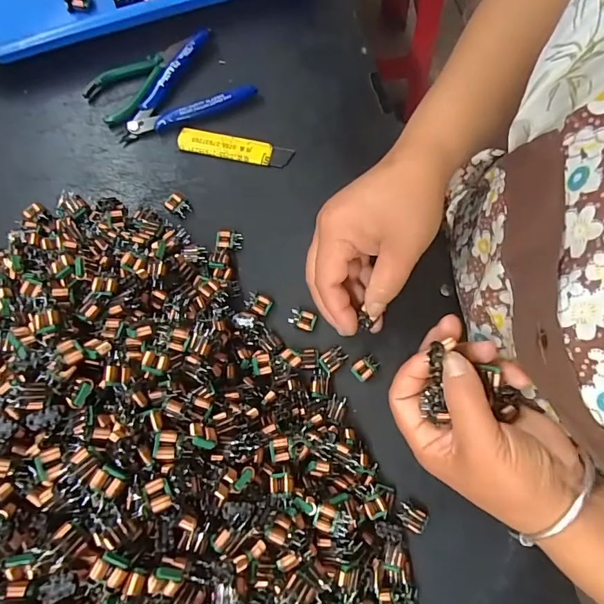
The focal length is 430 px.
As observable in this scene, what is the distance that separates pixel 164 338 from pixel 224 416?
0.06 metres

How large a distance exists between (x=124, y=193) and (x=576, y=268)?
1.083ft

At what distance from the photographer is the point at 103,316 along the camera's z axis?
273 millimetres

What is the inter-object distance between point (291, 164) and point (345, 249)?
0.434 ft

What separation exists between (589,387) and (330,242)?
0.15 m

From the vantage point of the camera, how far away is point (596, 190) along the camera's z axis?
0.19m

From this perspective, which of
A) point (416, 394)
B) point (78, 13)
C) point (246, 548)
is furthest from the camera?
point (78, 13)

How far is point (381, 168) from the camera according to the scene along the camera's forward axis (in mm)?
267

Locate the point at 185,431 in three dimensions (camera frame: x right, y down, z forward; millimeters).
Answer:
(-66, 74, 244)

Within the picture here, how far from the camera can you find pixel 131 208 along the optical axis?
358mm

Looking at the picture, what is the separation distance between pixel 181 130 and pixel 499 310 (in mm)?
290

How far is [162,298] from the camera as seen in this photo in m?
0.30

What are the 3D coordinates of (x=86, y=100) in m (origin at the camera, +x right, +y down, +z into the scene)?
(-0.191, -0.179, 0.381)

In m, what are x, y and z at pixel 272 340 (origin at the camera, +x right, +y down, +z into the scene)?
(-0.022, 0.029, 0.320)

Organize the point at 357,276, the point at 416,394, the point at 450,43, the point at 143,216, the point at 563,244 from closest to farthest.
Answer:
the point at 563,244
the point at 416,394
the point at 357,276
the point at 143,216
the point at 450,43

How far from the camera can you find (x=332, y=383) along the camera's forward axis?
314mm

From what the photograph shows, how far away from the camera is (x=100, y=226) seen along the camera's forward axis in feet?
1.14

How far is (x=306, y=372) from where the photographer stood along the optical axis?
315 millimetres

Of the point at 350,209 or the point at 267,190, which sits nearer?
the point at 350,209

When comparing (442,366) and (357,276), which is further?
(357,276)

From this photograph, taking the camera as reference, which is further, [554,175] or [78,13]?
[78,13]

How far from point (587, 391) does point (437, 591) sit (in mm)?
177

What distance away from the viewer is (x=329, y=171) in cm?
36.5
